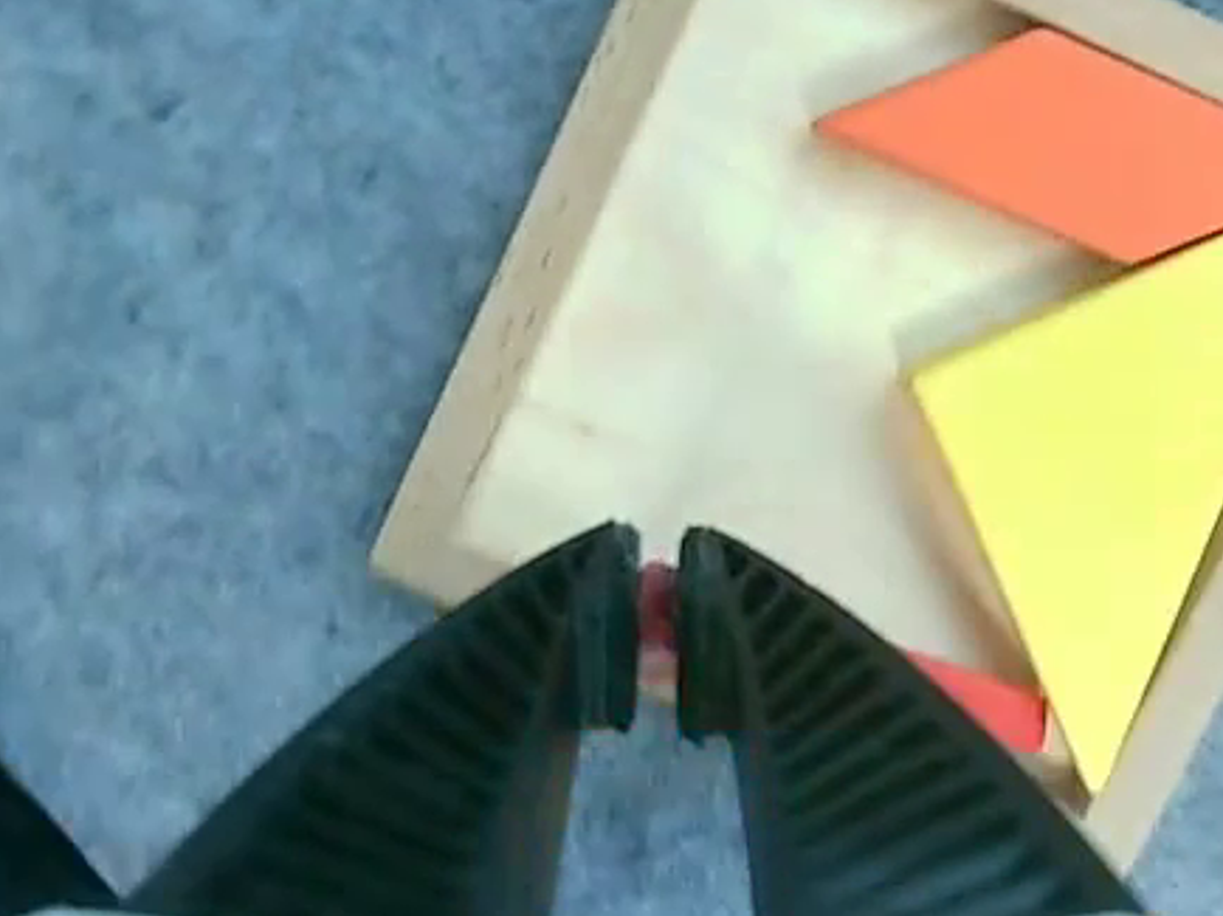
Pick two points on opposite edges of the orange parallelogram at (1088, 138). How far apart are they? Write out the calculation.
Physical size ≈ 2.7 cm
Opposite edges: (1049, 230), (1123, 60)
Size in pixels = sqrt((1123 - 1049)^2 + (230 - 60)^2) = 185 px
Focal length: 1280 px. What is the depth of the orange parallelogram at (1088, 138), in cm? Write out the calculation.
Distance from the camera = focal length * physical size / size in pixels = 1280 * 2.7 / 185 = 18.7 cm
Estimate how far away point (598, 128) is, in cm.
18.8
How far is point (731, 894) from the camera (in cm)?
20.0
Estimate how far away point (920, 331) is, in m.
0.193
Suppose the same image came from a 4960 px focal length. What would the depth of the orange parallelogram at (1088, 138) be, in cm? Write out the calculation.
Distance from the camera = focal length * physical size / size in pixels = 4960 * 2.7 / 185 = 72.4 cm
